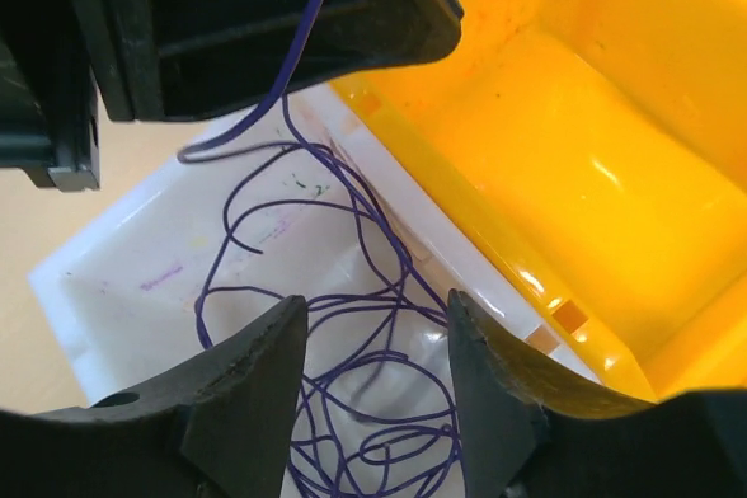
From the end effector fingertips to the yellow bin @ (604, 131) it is 5.5in.
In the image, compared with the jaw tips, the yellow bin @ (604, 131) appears higher.
